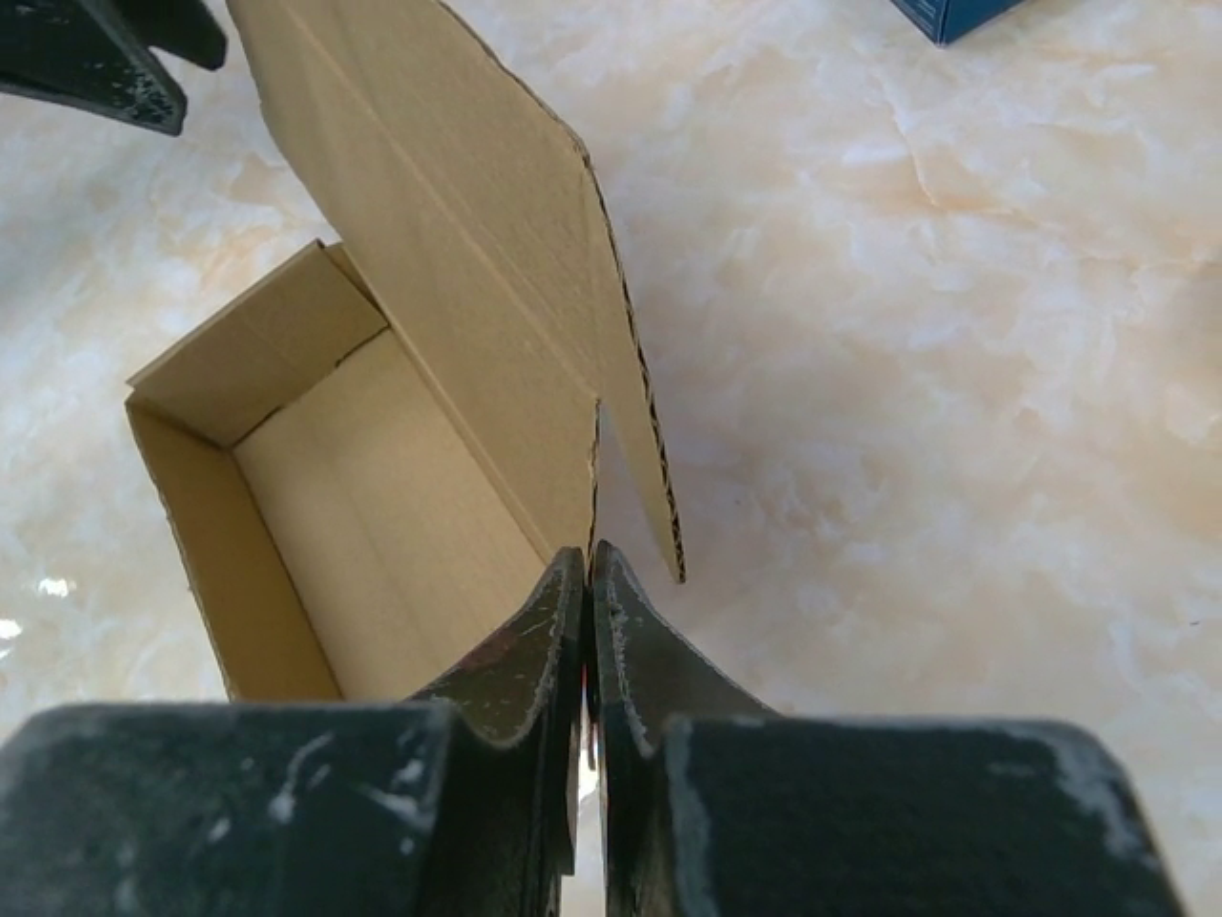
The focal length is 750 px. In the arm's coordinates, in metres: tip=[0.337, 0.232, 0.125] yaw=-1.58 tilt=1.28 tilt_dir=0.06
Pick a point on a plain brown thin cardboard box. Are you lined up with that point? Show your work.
Plain brown thin cardboard box: at (367, 444)
Spot straight below the gripper: (668, 651)
Offset right in the picture ≈ -0.121 m
Offset up in the picture ≈ 0.086 m
Picture right, in the arm's axes = (cos(yaw), sin(yaw)) = (cos(-1.58), sin(-1.58)) = (-0.009, -1.000)
Picture up, in the arm's axes = (-sin(yaw), cos(yaw)) = (1.000, -0.009)
Move = offset right × picture right + offset up × picture up = -0.121 × (-0.009, -1.000) + 0.086 × (1.000, -0.009) = (0.087, 0.120) m
Goal = tip + move = (0.337, 0.232) + (0.087, 0.120) = (0.424, 0.352) m
Distance to move = √(0.087² + 0.120²) = 0.148 m
Lined up (within 0.02 m)? 0.148 ≥ 0.02, so no
